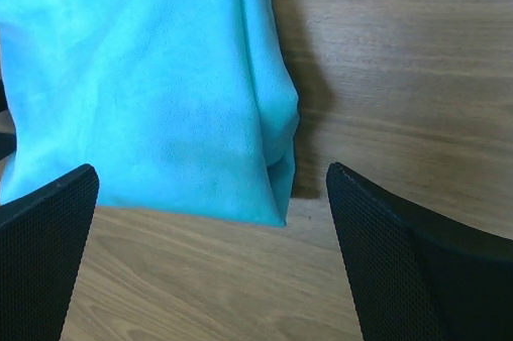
Along the tool's pointing axis, how far past the tip is the teal cloth at (143,69)? Report lengths in centimetres.
=> Roughly 6.8 centimeters.
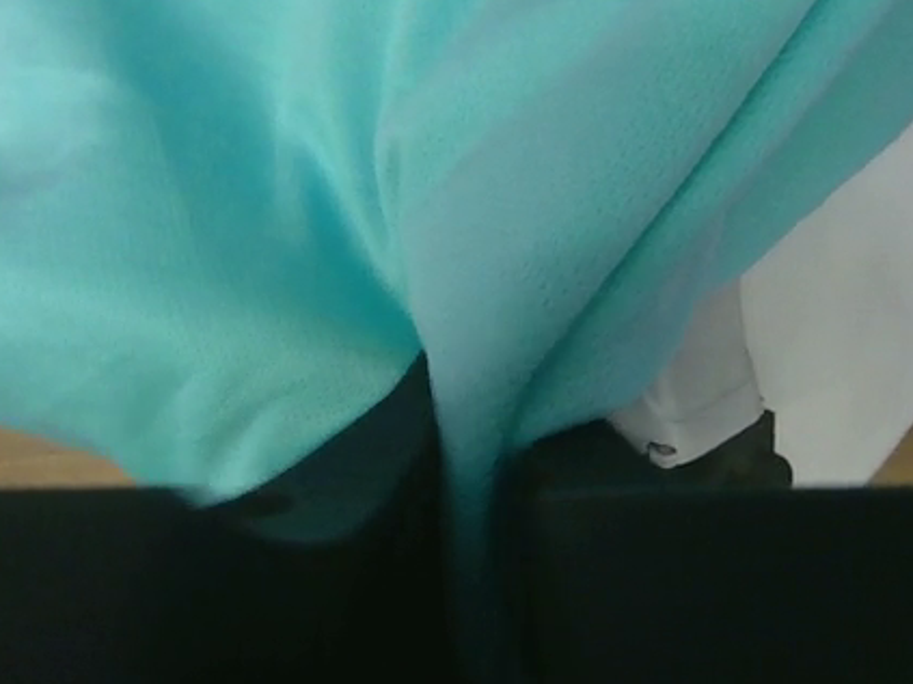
Along the tool's pointing axis, how far past the tip is the teal cloth at (355,55)? Report lengths in centimetres.
=> Roughly 4.9 centimeters.
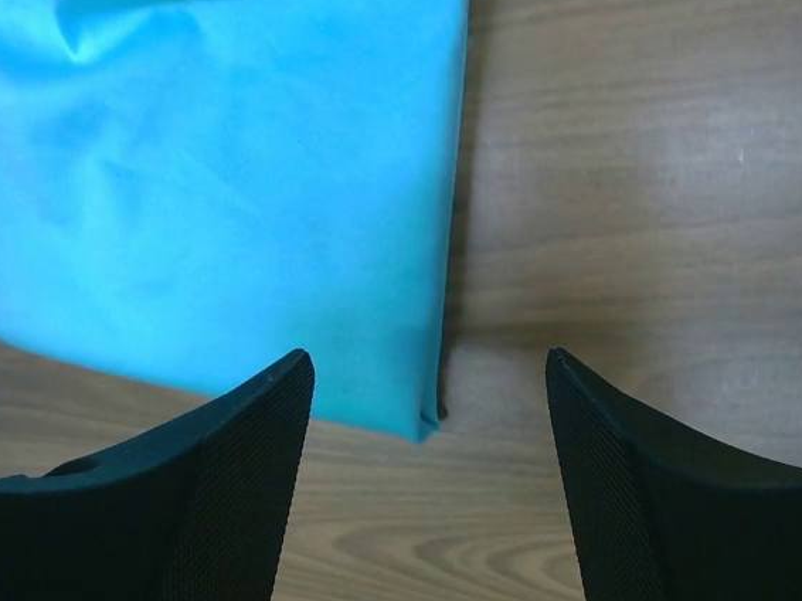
Along the tool's pointing axis, how far past the tip is the teal cloth at (226,121)? Report lengths in centimetres.
=> Roughly 8.8 centimeters.
